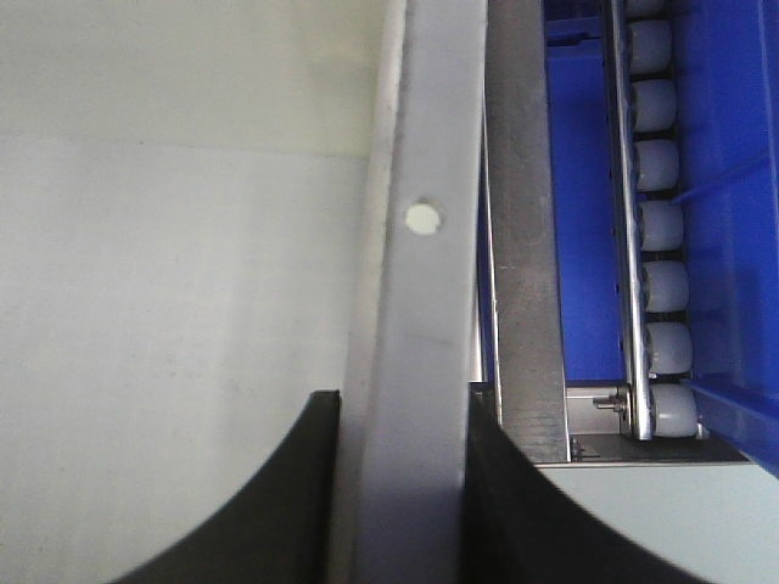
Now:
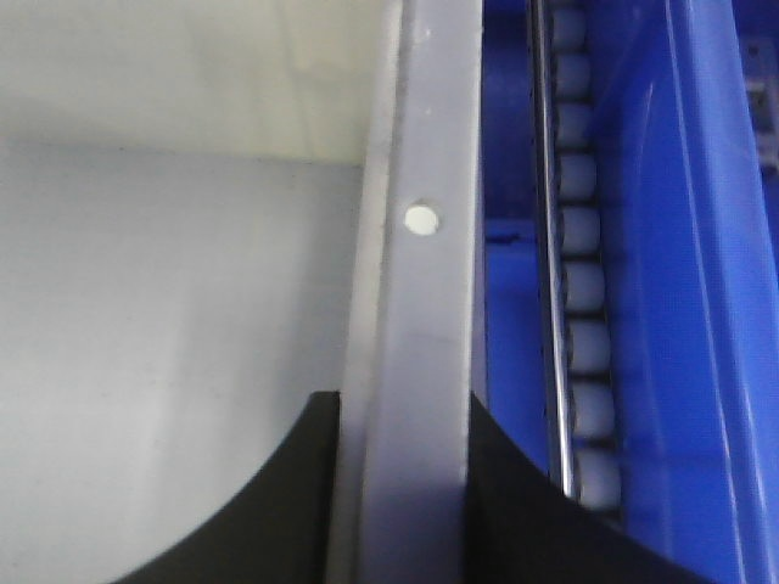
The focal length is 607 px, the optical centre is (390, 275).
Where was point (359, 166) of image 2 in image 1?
out of view
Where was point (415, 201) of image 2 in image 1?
moved
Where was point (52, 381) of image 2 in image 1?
[157, 173]
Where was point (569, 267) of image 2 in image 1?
[632, 25]
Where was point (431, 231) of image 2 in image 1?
moved
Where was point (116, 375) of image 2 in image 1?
[209, 161]
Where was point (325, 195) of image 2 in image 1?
out of view
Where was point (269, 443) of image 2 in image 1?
[348, 212]
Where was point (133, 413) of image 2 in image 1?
[229, 191]
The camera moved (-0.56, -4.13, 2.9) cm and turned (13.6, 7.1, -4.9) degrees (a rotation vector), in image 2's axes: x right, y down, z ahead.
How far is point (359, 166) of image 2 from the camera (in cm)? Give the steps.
Same point in image 1: out of view, so can't triangulate
Depth by eye ≈ 33.9 cm
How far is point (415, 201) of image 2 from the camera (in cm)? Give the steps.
Same point in image 1: it moved, so can't triangulate
Depth by eye ≈ 9.7 cm
